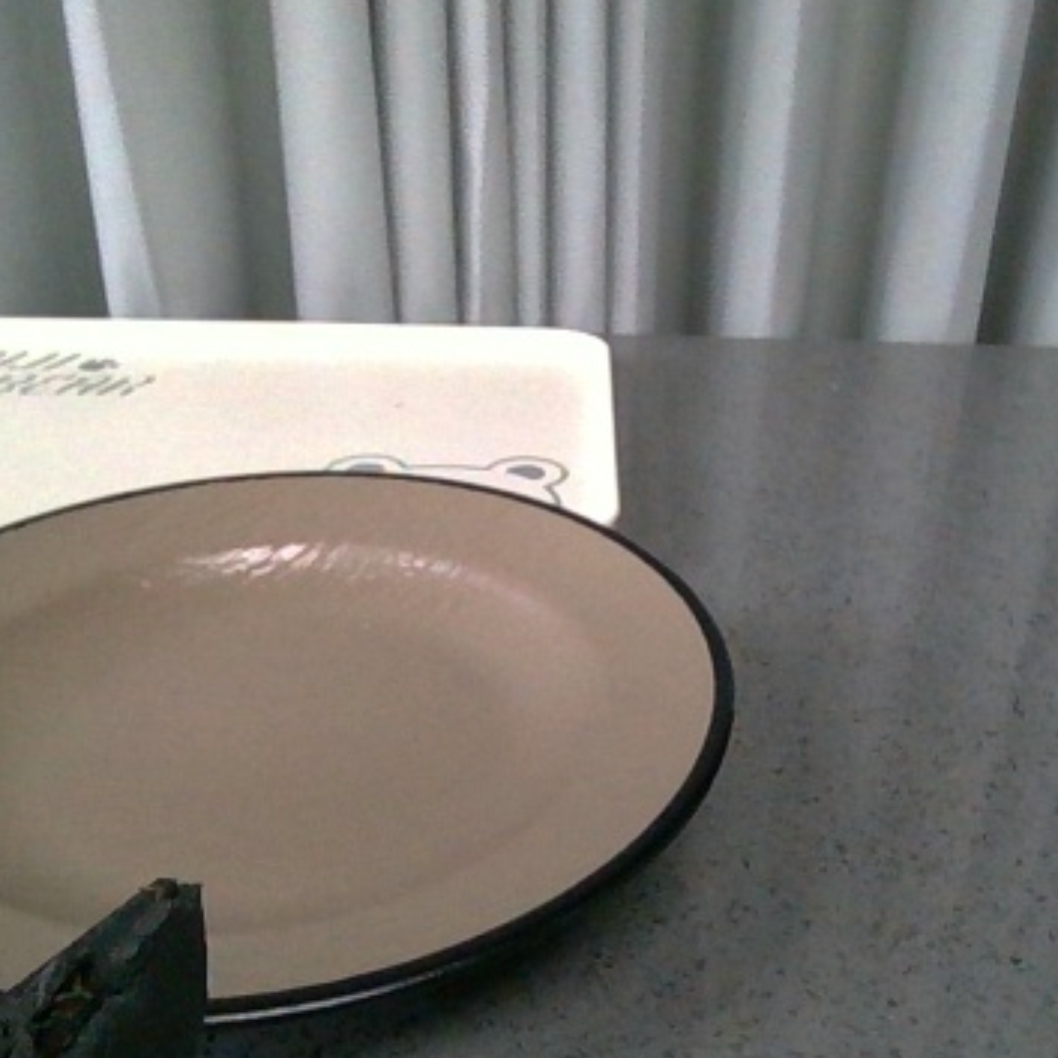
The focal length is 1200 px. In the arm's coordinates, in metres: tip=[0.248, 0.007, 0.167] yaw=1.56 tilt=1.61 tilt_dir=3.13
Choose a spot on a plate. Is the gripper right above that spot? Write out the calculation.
Plate: at (397, 711)
Going straight down, the gripper lands: below the picture
Offset right in the picture ≈ -0.057 m
Offset up in the picture ≈ 0.202 m
Picture right, in the arm's axes = (cos(yaw), sin(yaw)) = (cos(1.56), sin(1.56)) = (0.011, 1.000)
Picture up, in the arm's axes = (-sin(yaw), cos(yaw)) = (-1.000, 0.011)
Move = offset right · picture right + offset up · picture up = -0.057 · (0.011, 1.000) + 0.202 · (-1.000, 0.011) = (-0.203, -0.055) m
Goal = tip + move = (0.248, 0.007) + (-0.203, -0.055) = (0.045, -0.048) m
Length of the move = √((-0.203)² + (-0.055)²) = 0.210 m
Lined up (within 0.02 m)? 0.210 ≥ 0.02, so no
